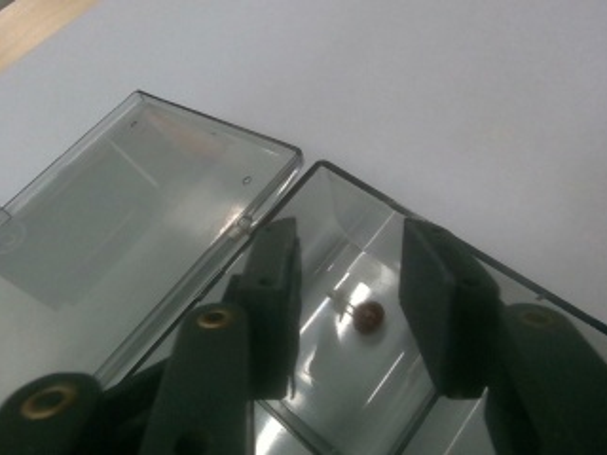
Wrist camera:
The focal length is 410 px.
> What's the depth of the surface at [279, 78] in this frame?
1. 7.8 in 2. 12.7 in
1
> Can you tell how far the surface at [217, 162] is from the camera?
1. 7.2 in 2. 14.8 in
1
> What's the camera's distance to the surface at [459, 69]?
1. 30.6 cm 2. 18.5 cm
2
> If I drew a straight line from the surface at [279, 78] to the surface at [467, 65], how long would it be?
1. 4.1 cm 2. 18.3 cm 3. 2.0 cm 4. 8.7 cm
4
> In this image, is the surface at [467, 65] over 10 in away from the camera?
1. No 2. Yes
1
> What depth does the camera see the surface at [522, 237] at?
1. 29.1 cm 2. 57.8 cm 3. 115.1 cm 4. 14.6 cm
4
